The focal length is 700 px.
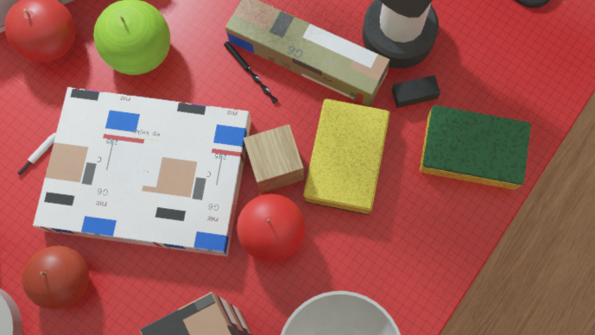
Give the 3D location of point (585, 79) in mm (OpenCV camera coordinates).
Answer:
(319, -98, 765)

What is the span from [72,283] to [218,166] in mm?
179

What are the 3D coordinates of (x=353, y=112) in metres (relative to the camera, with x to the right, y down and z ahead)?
(0.059, -0.057, 0.733)

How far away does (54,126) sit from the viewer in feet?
2.512

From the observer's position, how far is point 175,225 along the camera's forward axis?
702mm

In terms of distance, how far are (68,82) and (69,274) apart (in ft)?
0.738

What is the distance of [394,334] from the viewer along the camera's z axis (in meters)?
0.665

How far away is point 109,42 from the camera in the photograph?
71.8 cm

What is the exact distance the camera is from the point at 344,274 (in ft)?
2.347

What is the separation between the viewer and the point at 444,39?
78.2cm

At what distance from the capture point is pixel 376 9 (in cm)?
75.5

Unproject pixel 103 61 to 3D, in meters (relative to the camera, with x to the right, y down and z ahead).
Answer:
(-0.215, -0.117, 0.784)

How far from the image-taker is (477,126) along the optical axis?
2.374ft

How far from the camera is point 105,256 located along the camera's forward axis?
2.385ft

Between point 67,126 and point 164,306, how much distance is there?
0.689ft
